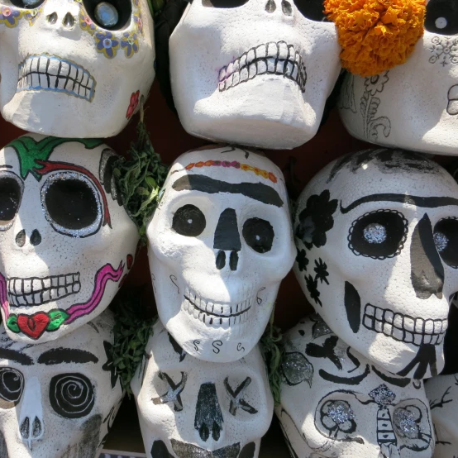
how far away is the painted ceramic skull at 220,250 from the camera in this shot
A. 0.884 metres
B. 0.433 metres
B. 0.433 metres

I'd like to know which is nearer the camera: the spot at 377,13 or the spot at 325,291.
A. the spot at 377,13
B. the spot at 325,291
A. the spot at 377,13

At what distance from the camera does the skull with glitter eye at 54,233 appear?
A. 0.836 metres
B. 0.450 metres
B. 0.450 metres

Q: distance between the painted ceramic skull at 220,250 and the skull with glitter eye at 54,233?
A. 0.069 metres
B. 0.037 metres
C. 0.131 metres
C. 0.131 metres

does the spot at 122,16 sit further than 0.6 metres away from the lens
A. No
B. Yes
A. No

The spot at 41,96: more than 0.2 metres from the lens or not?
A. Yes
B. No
A. Yes

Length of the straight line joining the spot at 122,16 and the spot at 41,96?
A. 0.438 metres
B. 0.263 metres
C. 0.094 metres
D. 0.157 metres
C. 0.094 metres

